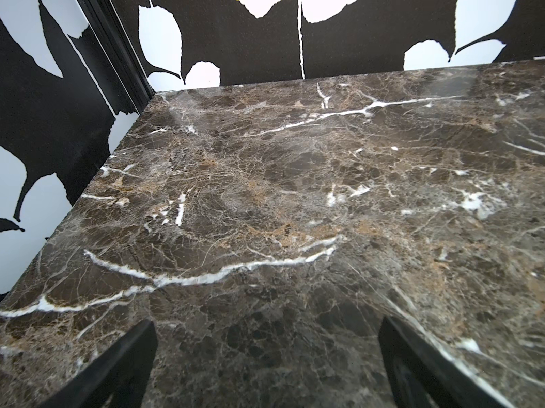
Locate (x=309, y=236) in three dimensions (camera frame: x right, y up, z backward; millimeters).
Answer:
(31, -25, -195)

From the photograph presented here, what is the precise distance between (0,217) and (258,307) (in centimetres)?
28.8

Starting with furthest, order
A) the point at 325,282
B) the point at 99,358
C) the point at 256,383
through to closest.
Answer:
the point at 325,282 > the point at 256,383 > the point at 99,358

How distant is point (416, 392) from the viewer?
0.270 feet

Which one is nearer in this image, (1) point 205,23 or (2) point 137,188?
(2) point 137,188

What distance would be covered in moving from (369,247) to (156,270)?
174mm

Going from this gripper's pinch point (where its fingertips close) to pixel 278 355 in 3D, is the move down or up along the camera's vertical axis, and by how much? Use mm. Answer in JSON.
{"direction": "down", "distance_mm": 41}

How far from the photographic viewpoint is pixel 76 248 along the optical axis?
0.211 metres

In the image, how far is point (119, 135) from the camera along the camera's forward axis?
378 mm

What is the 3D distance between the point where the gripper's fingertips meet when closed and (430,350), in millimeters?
58

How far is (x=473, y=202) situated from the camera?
201mm

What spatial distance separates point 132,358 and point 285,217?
14.9 centimetres

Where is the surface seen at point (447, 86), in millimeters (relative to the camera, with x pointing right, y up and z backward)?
(235, 149, -312)

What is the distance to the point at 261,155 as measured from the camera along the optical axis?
264 millimetres

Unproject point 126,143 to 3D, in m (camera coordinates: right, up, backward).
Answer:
(-0.203, 0.079, -0.309)

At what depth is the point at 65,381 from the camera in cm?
14.7

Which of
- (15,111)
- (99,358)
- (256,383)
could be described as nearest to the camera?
(99,358)

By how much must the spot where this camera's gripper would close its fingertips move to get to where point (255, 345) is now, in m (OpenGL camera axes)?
(-0.008, -0.038, -0.054)

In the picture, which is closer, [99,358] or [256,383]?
[99,358]

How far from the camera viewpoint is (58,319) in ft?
0.564

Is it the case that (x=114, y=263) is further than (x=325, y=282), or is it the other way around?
(x=114, y=263)

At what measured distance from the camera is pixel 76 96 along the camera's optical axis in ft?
1.033

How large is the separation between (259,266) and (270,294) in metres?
0.023

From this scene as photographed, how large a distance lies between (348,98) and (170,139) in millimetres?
250

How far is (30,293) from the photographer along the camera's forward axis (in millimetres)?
187

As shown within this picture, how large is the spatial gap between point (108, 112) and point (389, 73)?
45.0 cm

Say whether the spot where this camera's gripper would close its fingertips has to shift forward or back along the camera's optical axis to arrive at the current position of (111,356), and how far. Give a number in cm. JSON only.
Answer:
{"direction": "back", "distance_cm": 2.4}
